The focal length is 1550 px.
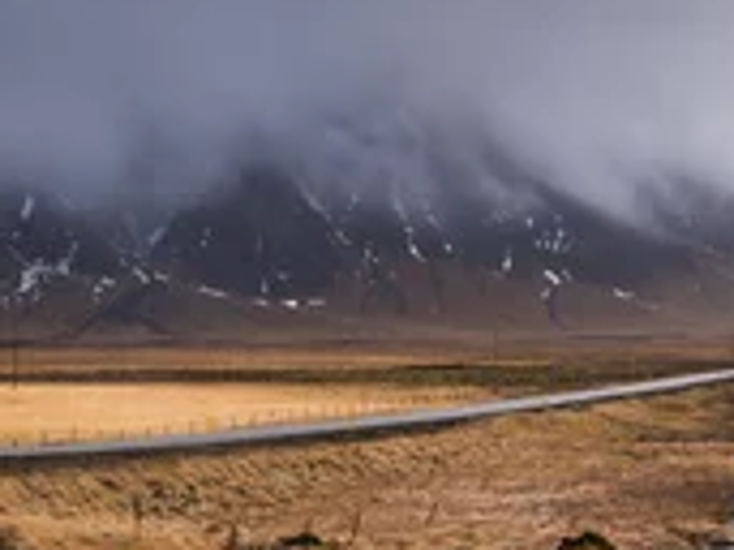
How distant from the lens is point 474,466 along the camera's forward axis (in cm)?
6638

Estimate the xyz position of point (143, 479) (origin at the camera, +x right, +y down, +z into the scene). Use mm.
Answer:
(-7312, 6872, 53117)

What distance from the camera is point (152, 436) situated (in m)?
65.7

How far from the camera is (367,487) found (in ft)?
196

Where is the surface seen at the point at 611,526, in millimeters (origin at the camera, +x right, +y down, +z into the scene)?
(7472, 7708, 46631)

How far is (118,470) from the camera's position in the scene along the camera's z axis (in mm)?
53906

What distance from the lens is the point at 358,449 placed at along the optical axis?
66.0 metres

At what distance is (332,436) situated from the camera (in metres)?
68.8

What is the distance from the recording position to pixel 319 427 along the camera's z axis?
71526 millimetres

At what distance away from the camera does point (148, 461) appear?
55.7m

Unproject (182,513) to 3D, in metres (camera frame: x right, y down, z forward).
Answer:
(-5.77, 7.65, 50.49)

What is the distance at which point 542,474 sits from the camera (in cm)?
6276
